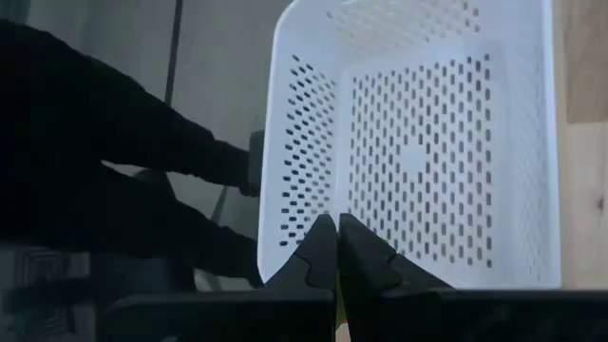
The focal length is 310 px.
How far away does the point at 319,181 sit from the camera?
0.808 feet

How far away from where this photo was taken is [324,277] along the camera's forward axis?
0.205 ft

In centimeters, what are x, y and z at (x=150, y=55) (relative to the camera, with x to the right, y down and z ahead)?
(-94.2, -71.3, 187.1)

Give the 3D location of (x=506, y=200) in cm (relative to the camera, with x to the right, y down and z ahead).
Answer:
(13.3, 1.9, 20.2)

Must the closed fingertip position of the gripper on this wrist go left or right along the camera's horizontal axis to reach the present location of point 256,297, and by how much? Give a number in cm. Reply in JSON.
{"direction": "left", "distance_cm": 1.6}

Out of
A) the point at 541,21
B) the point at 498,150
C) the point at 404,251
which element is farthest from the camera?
the point at 404,251

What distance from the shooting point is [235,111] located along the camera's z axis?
141.7 cm

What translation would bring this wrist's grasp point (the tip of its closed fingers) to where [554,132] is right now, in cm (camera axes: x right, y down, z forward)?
(8.9, -3.4, 1.3)

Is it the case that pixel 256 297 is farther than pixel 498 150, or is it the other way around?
pixel 498 150

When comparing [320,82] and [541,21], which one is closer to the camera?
[541,21]

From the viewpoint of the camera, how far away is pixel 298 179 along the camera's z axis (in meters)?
0.226

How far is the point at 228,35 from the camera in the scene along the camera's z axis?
1512mm

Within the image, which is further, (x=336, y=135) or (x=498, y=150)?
(x=336, y=135)

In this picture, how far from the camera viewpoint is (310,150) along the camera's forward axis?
238 mm

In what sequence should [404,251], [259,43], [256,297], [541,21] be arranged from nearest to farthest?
[256,297], [541,21], [404,251], [259,43]

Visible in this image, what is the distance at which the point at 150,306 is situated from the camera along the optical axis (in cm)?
3.5

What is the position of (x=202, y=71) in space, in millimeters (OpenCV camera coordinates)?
(-524, -517, 1581)

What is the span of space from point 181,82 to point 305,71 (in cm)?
162.6

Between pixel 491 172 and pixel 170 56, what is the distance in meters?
1.911

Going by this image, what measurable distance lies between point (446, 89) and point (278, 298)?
0.764 feet

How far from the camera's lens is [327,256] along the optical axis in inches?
2.86

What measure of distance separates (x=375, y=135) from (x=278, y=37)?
0.348ft

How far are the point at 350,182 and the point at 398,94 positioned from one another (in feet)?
0.265

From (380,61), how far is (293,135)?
0.338 feet

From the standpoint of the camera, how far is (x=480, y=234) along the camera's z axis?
204mm

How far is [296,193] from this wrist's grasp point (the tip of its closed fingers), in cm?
11.5

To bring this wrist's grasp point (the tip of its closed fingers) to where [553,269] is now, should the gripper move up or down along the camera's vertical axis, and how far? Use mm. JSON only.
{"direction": "down", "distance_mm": 19}
